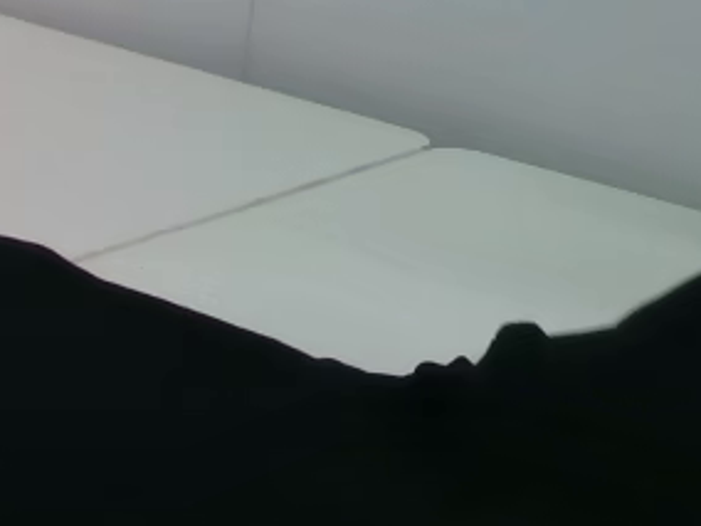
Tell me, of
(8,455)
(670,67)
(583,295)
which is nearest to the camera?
(8,455)

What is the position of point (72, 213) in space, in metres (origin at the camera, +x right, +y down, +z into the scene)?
(-0.125, -0.023, 0.693)

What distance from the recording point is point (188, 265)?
25.70 inches

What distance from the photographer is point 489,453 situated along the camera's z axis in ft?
1.603

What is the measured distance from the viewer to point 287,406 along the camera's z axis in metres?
0.518

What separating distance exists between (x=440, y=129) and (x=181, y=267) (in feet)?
1.096

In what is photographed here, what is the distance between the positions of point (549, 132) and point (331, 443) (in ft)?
1.491

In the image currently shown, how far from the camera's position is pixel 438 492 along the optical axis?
470mm

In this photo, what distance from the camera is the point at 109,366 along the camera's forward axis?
531 mm

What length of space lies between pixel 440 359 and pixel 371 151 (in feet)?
1.001

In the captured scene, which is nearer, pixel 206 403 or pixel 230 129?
pixel 206 403

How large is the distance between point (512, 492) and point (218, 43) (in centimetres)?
59.7

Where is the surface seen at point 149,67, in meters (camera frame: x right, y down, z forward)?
(-0.130, -0.127, 0.990)

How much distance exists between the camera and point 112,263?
64.5cm

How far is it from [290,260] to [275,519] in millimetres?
243

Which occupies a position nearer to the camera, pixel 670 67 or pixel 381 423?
pixel 381 423

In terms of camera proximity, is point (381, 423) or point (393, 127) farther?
point (393, 127)

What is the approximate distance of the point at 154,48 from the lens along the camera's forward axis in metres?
1.035

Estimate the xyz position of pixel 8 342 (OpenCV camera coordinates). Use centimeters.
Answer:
(-11.7, 2.7, 53.6)

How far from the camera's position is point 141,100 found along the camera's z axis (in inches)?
35.63

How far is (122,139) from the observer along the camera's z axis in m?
0.819

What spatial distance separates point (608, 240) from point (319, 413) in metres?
0.304

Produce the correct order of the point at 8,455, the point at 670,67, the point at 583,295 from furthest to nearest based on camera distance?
the point at 670,67, the point at 583,295, the point at 8,455
